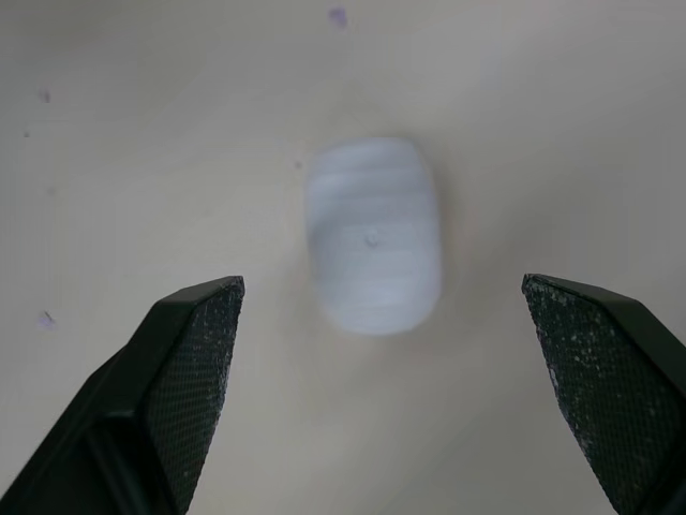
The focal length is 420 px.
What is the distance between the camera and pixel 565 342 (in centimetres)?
8.4

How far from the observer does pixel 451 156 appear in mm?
130

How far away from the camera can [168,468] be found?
6.3cm

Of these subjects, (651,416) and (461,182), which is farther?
(461,182)

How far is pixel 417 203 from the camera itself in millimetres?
126

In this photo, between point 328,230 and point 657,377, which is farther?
point 328,230

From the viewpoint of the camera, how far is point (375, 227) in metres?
0.12

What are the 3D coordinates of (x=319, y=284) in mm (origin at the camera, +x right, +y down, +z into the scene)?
(-8, 8, 125)

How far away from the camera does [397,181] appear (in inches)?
5.04

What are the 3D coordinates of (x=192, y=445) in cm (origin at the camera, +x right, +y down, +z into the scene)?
(-2.6, 3.2, 7.1)

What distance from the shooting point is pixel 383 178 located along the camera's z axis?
0.13 metres

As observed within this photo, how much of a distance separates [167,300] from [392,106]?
9.4cm

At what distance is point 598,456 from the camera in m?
0.07

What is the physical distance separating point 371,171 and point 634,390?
0.290 feet

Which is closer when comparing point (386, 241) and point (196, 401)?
point (196, 401)

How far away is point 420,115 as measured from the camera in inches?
5.27

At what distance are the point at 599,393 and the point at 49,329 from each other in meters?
0.18

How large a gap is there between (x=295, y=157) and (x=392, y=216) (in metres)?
0.04

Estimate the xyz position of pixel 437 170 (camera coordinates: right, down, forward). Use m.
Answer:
(0.029, -0.027, 0.129)

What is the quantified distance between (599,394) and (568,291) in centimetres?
2.0

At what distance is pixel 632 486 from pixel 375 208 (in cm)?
8.8
